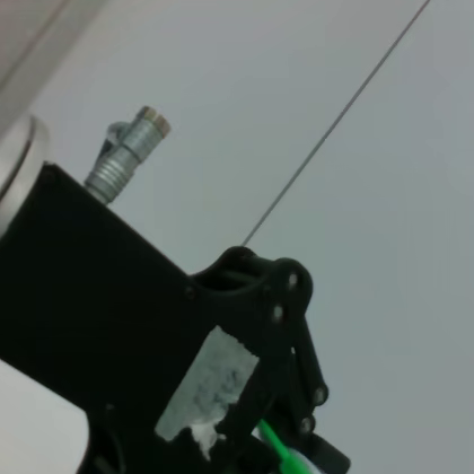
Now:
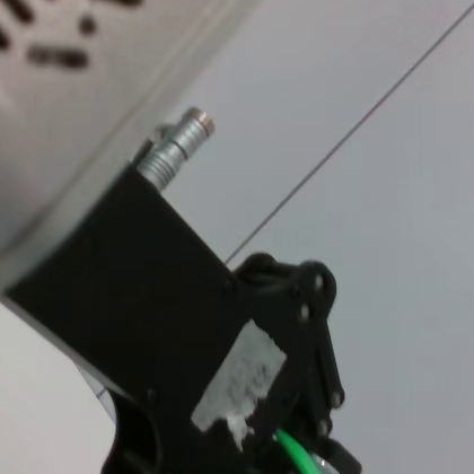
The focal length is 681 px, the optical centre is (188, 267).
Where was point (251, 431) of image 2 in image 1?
[221, 438]
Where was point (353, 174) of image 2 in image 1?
[355, 147]
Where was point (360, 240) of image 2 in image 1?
[368, 214]
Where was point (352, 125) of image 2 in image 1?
[349, 97]
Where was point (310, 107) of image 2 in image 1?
[304, 84]
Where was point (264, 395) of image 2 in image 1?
[235, 400]
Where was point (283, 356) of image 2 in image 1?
[256, 359]
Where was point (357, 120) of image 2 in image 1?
[353, 91]
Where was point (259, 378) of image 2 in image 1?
[228, 384]
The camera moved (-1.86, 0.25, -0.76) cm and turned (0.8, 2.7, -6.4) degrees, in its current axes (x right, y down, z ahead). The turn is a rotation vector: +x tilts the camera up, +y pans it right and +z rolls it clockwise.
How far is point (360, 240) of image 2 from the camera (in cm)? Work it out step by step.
In image 1: (368, 214)
Lens distortion: small
Corrected for the turn = (368, 214) rotated by (-0.8, -2.7, 6.4) degrees = (338, 242)
Disparity in x = 338 - 360 = -22 px
Pixels from centre = 338 - 188 = 150 px
Depth = (focal length * move right - pixels from centre * move ahead) / disparity = (681 * (-1.86) - 150 * (-0.76)) / (-22) = (-1266.66 - (-114)) / (-22) = -1152.66 / (-22) = 52.4 cm
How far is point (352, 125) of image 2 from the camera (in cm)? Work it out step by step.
In image 1: (349, 97)
Lens distortion: small
Corrected for the turn = (349, 97) rotated by (-0.8, -2.7, 6.4) degrees = (332, 126)
Disparity in x = 332 - 352 = -20 px
Pixels from centre = 332 - 188 = 144 px
Depth = (focal length * move right - pixels from centre * move ahead) / disparity = (681 * (-1.86) - 144 * (-0.76)) / (-20) = (-1266.66 - (-109.44)) / (-20) = -1157.22 / (-20) = 57.9 cm
